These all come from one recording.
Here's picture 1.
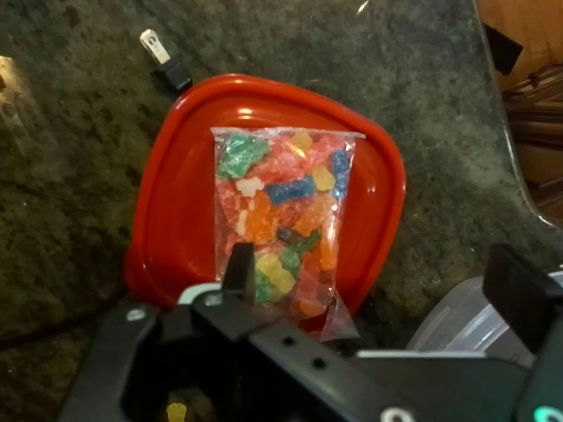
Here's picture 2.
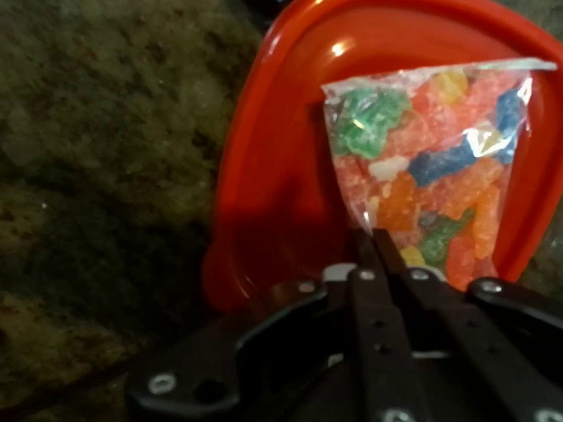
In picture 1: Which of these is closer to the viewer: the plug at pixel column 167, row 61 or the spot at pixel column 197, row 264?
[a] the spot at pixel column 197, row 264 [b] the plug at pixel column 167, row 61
b
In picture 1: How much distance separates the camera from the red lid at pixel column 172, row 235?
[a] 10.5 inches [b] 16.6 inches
a
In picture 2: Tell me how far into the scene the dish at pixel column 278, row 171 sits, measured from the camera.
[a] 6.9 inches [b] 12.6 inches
a
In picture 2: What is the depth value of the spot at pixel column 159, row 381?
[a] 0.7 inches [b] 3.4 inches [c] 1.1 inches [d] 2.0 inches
b
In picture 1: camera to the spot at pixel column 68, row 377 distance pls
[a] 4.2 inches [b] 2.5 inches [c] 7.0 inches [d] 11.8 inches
d
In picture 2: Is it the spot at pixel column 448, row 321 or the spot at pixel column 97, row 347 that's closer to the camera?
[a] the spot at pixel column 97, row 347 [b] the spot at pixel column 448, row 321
b
